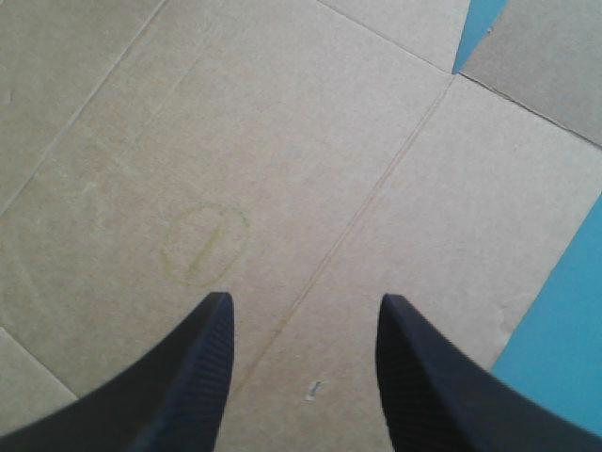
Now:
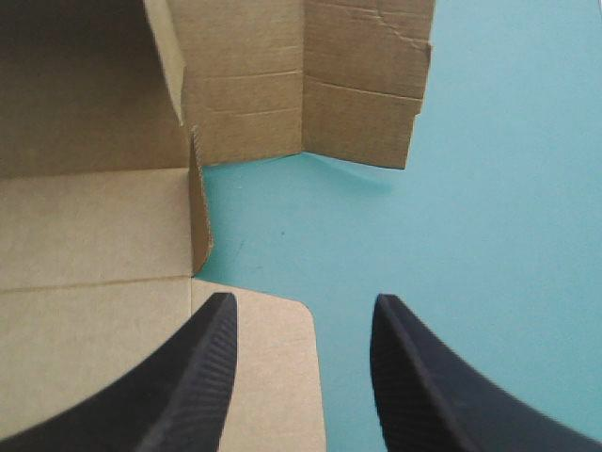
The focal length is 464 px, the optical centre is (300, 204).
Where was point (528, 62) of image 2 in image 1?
out of view
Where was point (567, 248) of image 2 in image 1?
out of view
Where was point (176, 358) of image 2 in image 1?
on the gripper
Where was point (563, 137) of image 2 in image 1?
out of view
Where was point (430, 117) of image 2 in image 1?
out of view
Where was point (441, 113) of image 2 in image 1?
out of view
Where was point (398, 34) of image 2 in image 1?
out of view
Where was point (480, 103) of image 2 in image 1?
out of view
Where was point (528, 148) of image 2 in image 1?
out of view
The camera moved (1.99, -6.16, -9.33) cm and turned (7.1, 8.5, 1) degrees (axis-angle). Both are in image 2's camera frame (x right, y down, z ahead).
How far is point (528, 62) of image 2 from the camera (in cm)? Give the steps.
Match in image 1: out of view, so can't triangulate
Depth by eye ≈ 51.3 cm
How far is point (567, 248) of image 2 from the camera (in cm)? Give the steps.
Match in image 1: out of view, so can't triangulate
Depth by eye ≈ 42.6 cm
